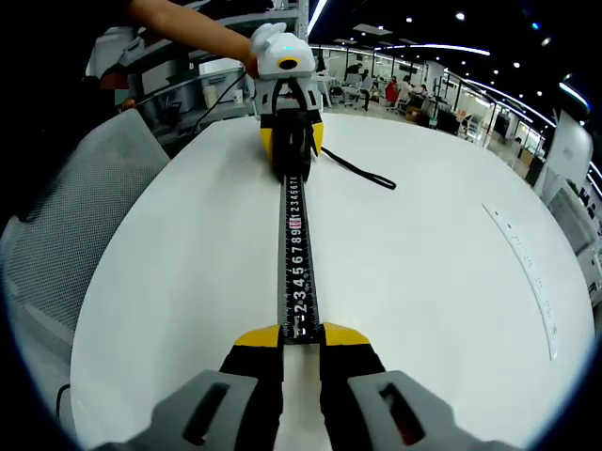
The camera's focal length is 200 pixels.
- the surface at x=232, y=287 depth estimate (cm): 14.8
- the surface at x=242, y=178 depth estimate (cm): 25.9
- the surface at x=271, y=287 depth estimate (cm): 15.1
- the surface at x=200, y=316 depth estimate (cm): 12.9
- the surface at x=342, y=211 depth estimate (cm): 21.2
